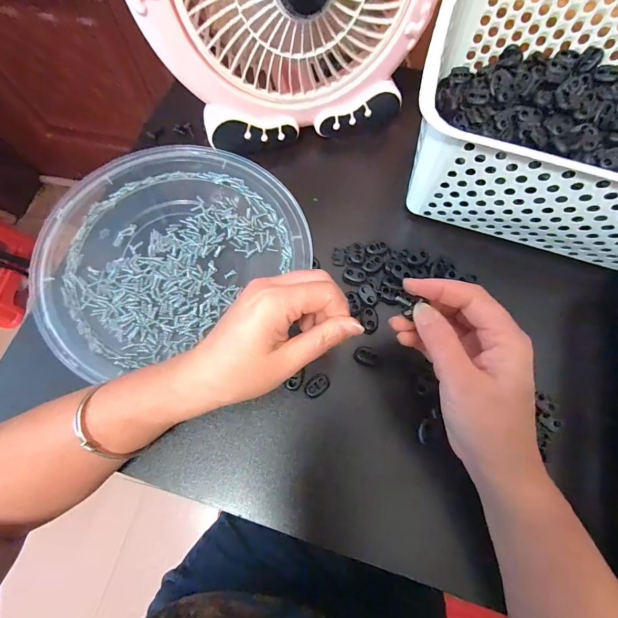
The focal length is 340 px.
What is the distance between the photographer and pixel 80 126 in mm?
1049

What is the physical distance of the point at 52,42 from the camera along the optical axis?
2.814 ft

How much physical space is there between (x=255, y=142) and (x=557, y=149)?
27.8 centimetres

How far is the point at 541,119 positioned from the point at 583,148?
4.4 centimetres

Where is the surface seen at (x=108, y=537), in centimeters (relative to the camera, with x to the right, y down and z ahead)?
(-41.8, 47.8, 70.2)

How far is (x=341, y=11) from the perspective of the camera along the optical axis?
0.28m

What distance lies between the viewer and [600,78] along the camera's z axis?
1.065 feet

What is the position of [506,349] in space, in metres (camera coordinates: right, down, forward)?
(0.116, 0.024, 0.197)

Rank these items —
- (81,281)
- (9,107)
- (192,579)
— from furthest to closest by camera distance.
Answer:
(9,107), (192,579), (81,281)

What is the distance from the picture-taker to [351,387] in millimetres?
344

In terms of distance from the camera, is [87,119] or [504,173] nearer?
[504,173]

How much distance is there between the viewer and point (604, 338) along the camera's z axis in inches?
11.78

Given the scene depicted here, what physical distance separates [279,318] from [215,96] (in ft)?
0.84

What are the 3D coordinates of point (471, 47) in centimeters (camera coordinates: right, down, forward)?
(17.3, -27.8, 35.8)

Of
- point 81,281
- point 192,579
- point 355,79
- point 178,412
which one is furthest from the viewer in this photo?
point 192,579

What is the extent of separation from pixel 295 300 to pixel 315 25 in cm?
24.1

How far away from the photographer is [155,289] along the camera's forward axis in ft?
0.99

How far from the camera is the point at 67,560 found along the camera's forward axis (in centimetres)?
61.0

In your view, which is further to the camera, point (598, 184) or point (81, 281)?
point (81, 281)

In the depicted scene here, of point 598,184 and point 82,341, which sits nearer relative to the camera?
point 598,184

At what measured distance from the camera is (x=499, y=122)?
317 millimetres

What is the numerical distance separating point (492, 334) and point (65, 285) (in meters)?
0.34

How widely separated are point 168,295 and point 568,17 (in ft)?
1.50
